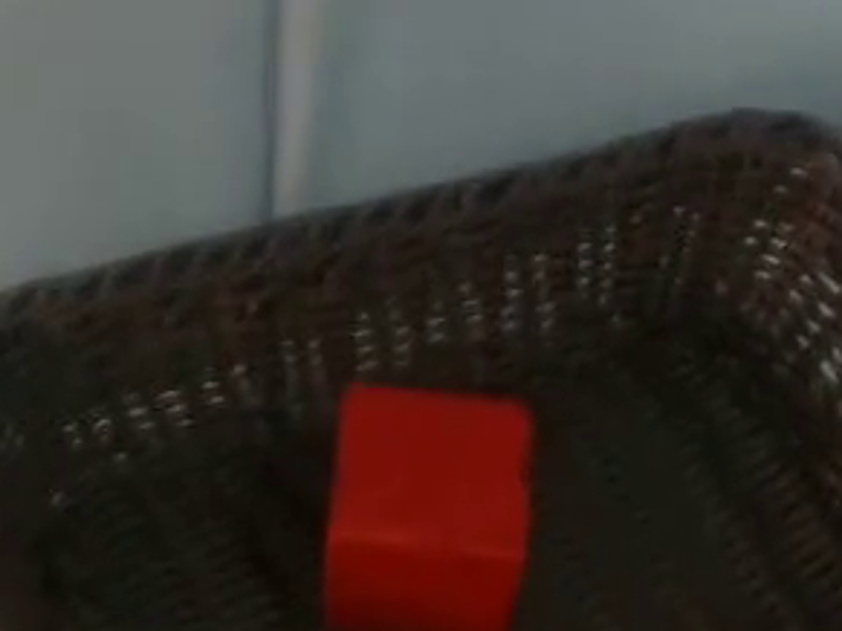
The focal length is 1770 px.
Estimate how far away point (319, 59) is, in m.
0.503
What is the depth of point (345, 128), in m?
0.532
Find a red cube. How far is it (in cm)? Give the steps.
Position in the image: (429, 519)
Endpoints: (330, 507), (532, 527)
Size in pixels = √((532 - 330)² + (527 - 507)²) = 203 px
Actual size ≈ 5.1 cm
Distance from the camera = focal length · actual size / size in pixels = 1770 · 5.1 / 203 = 44.5 cm
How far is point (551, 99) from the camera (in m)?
0.567
